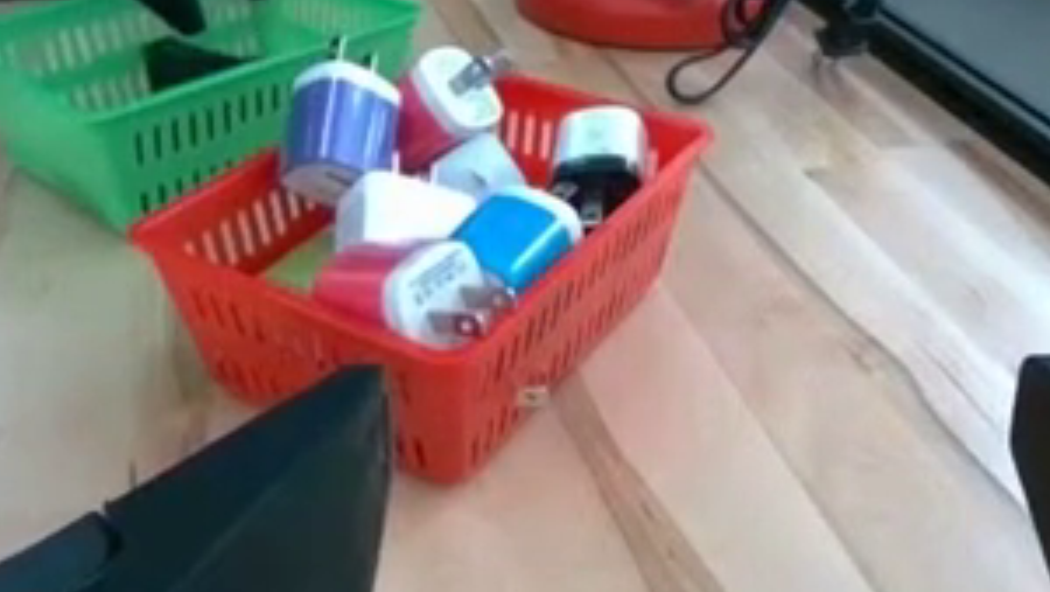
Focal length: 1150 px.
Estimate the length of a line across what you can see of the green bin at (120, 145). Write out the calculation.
Physical span ≈ 15.5 cm
Edges: (3, 138), (412, 30)
Apparent span = √((412 - 3)² + (138 - 30)²) = 423 px
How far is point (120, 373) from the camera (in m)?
0.348
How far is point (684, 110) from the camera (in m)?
0.529
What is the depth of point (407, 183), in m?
0.334
